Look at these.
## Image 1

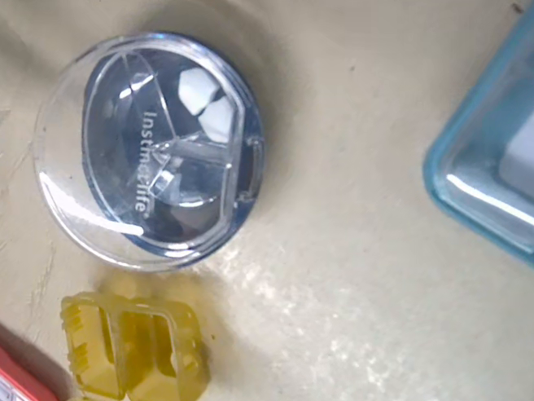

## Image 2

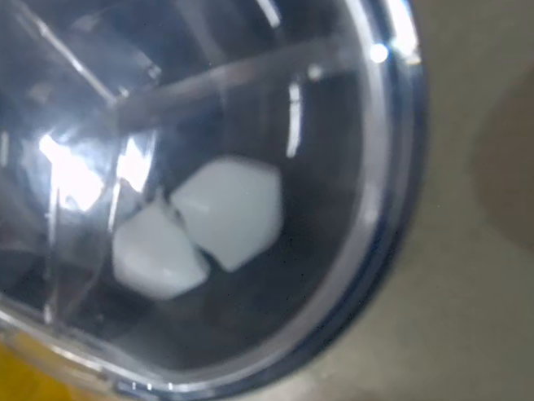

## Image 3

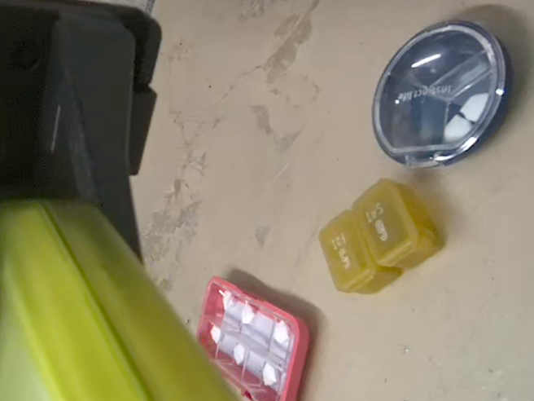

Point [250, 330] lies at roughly 43.0 centimeters from the camera.
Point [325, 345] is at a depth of 39.1 centimeters.
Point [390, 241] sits 33.7 centimeters from the camera.
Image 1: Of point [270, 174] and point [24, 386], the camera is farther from point [24, 386].
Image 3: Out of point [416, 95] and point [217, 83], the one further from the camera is point [217, 83].
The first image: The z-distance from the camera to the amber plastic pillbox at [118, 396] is 21.9 centimeters.
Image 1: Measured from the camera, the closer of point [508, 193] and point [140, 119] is point [508, 193].
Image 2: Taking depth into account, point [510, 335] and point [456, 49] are 3.2 centimeters apart.
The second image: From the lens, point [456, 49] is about 6.6 centimeters away.
